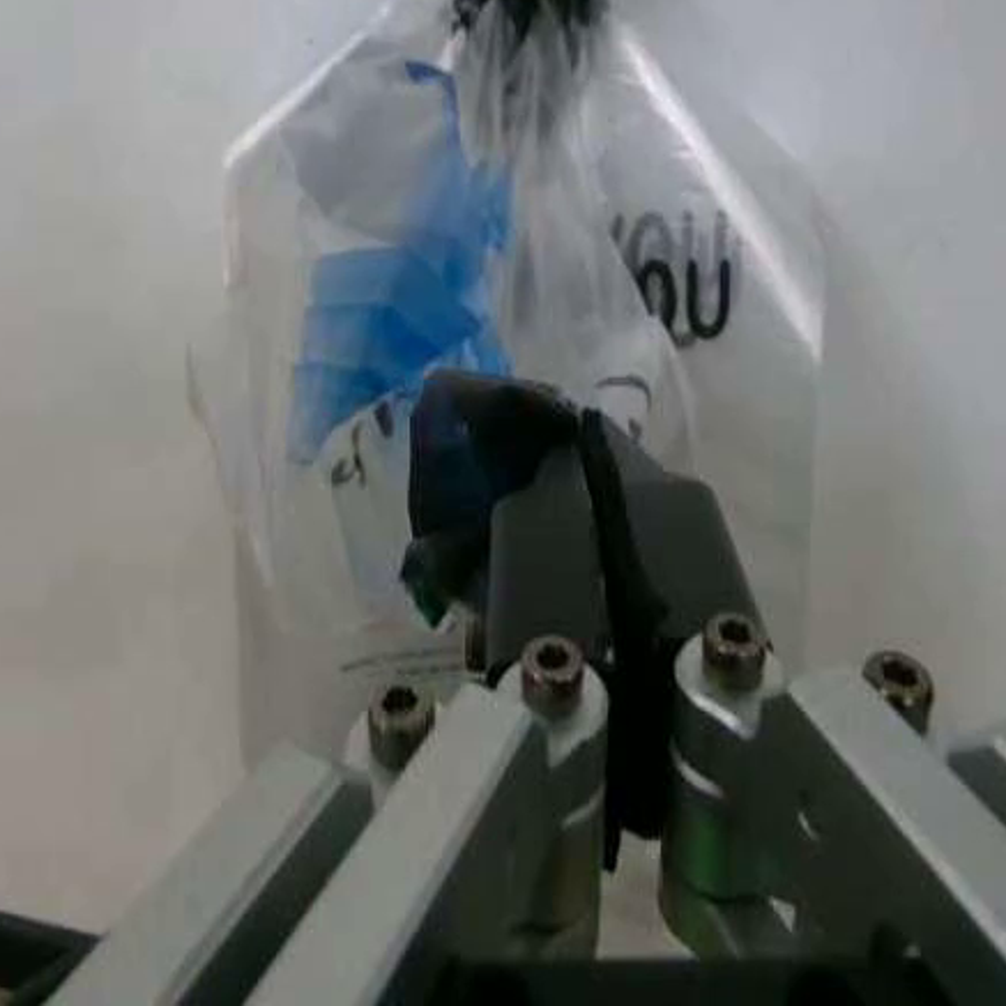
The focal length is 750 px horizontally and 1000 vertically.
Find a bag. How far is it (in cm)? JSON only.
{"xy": [523, 136], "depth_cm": 39.1}
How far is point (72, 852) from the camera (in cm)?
56.1
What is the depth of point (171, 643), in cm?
51.9
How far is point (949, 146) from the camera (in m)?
0.40
